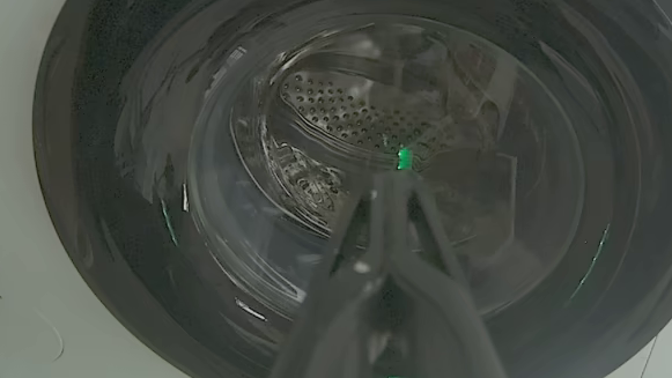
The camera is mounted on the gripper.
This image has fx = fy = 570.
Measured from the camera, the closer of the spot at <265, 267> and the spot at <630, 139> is the spot at <630, 139>.
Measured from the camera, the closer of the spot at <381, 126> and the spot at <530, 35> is the spot at <530, 35>.
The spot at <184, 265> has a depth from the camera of 49 cm.
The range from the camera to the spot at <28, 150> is 48 cm.
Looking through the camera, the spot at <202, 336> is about 52 cm away.
